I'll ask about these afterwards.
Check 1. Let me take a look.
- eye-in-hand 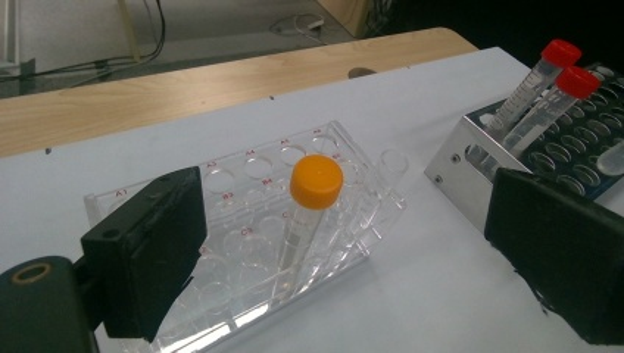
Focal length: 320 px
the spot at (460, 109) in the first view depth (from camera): 38.5 centimeters
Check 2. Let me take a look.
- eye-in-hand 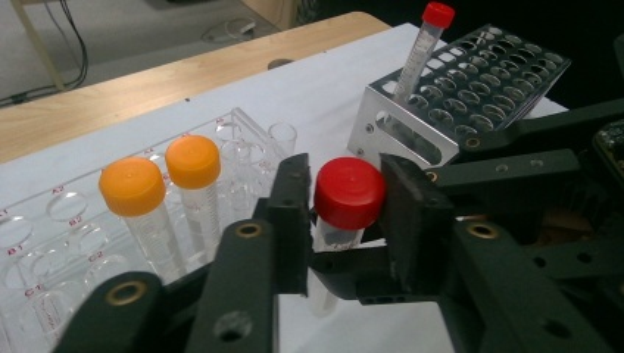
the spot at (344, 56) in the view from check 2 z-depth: 43.4 centimeters
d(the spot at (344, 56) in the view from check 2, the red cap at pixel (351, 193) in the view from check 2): 37.9 centimeters
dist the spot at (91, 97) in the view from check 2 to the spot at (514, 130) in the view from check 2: 39.5 centimeters
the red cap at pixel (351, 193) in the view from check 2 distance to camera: 9.6 centimeters
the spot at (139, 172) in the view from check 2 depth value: 11.7 centimeters
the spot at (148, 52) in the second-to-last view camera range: 148.3 centimeters
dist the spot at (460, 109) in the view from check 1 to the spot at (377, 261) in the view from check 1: 24.1 centimeters
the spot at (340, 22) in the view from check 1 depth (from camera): 198.0 centimeters
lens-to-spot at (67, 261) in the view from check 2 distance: 14.4 centimeters
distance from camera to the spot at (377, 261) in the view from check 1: 24.4 centimeters
